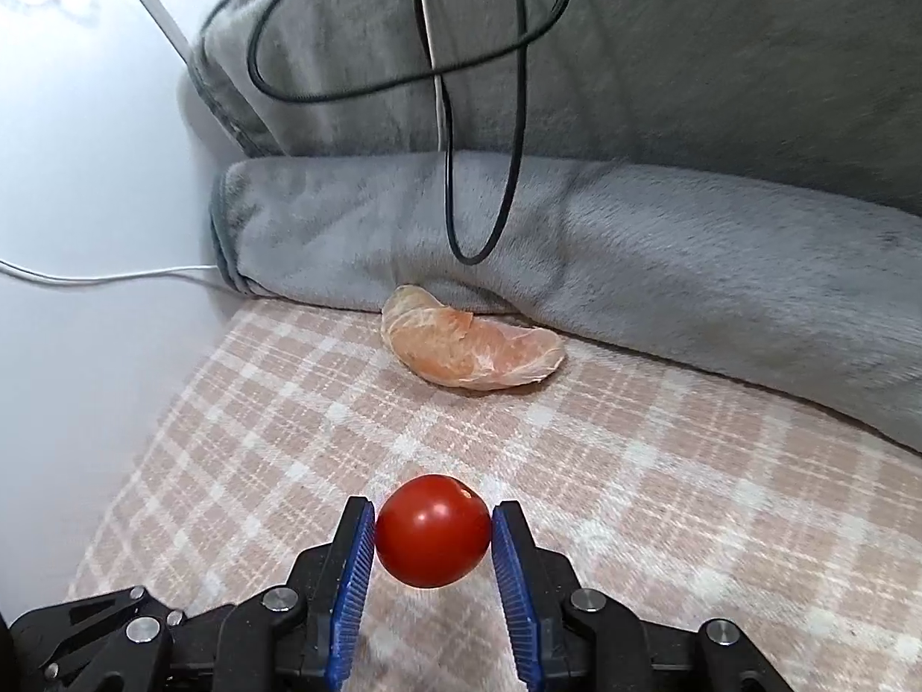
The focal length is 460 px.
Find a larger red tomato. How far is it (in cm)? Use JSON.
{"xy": [434, 526], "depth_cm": 11.9}
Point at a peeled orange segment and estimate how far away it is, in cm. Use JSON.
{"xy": [452, 347], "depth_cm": 20.8}
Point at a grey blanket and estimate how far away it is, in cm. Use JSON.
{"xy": [687, 71], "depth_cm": 11.9}
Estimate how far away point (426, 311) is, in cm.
22.8
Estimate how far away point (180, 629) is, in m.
0.071
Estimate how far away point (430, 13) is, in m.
0.151
